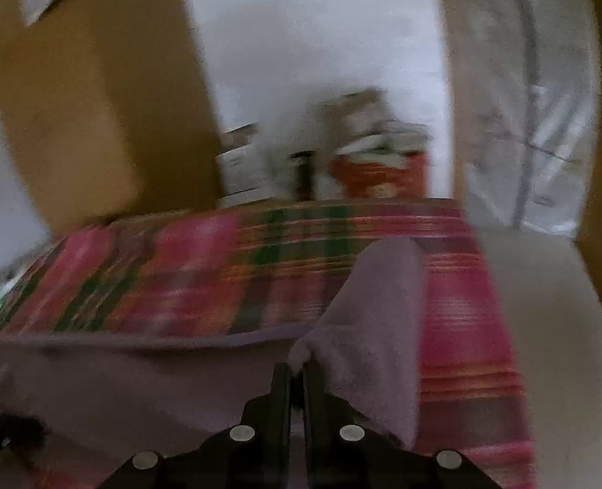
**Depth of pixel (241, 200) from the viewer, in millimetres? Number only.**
1232

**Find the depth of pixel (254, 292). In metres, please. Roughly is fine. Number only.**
0.28

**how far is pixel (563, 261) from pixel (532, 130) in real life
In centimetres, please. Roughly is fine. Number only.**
65

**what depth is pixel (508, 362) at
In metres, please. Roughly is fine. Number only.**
0.17

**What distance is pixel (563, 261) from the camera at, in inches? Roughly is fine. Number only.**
45

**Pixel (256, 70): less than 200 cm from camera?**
Yep

